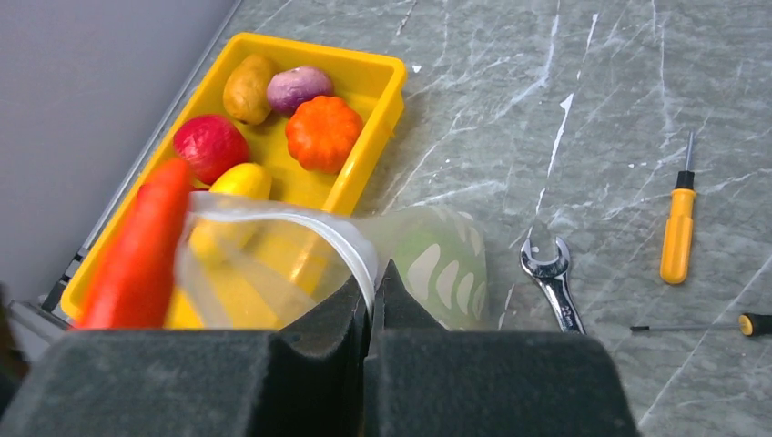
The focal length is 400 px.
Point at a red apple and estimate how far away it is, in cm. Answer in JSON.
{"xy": [210, 143], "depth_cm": 42.1}
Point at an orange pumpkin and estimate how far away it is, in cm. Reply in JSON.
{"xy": [322, 131], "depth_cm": 39.7}
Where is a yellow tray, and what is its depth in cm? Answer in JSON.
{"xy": [368, 76], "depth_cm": 43.4}
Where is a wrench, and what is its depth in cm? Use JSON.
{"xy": [548, 272], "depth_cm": 34.4}
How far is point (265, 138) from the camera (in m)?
0.490
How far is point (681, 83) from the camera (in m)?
0.384
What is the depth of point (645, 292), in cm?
32.5
